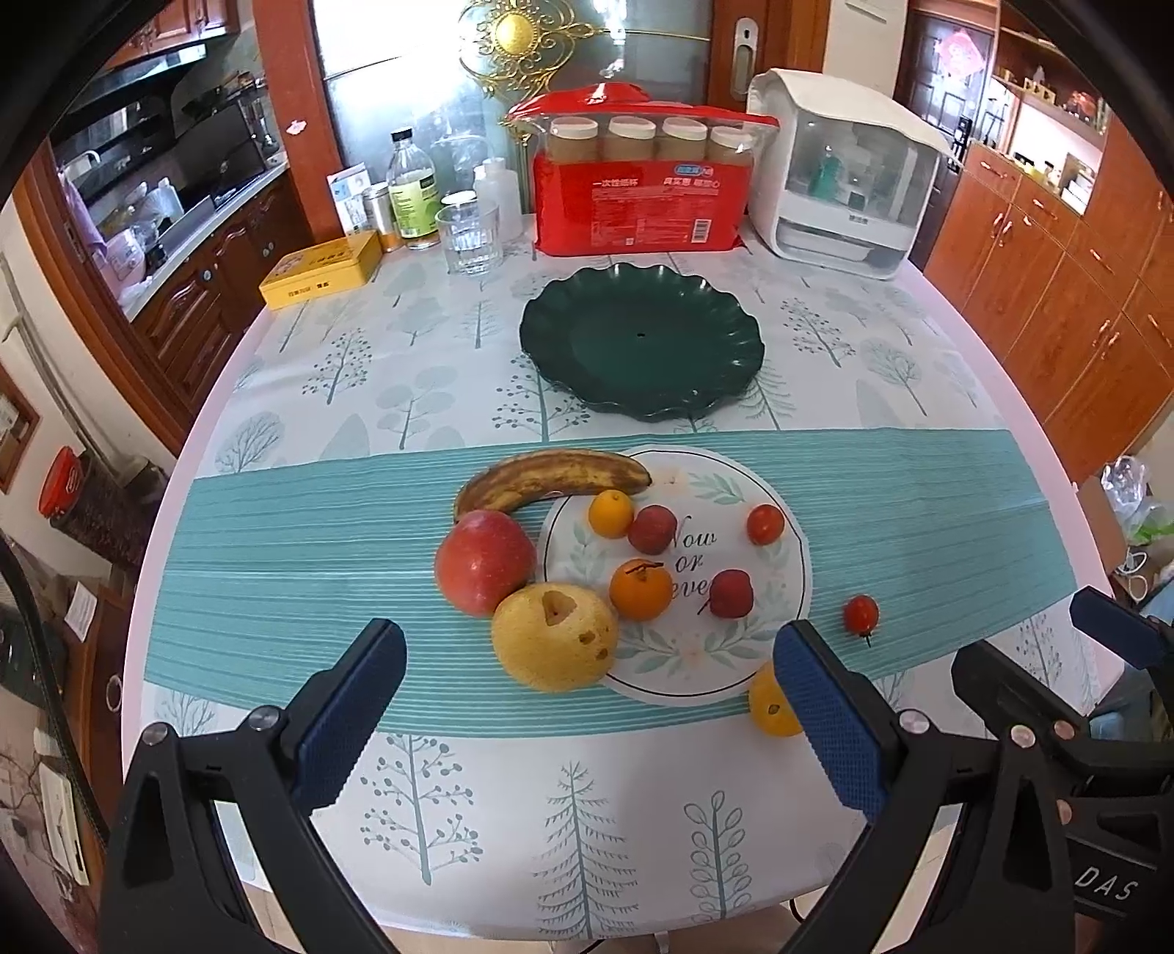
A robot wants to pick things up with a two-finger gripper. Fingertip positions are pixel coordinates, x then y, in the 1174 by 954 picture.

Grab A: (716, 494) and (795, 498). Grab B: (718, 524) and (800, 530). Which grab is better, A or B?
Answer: B

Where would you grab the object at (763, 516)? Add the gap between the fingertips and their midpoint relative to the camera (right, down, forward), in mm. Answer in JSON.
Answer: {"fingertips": [[734, 512], [787, 549]], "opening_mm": 49, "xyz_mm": [132, 25, 318]}

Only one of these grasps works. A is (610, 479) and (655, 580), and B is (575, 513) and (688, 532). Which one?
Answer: B

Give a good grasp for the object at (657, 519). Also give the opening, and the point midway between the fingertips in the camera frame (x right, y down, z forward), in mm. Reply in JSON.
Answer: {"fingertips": [[574, 511], [690, 542]], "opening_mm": 86, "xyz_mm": [34, 21, 319]}

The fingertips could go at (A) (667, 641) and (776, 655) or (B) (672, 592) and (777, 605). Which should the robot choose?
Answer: B

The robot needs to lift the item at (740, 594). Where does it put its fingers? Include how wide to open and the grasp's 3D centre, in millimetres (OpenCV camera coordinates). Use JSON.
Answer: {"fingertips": [[691, 602], [757, 598]], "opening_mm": 48, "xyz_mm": [95, 70, 289]}

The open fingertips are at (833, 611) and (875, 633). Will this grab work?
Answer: Yes

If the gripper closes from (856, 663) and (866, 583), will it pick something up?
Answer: Yes

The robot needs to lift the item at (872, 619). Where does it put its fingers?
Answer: [[840, 591], [871, 650]]

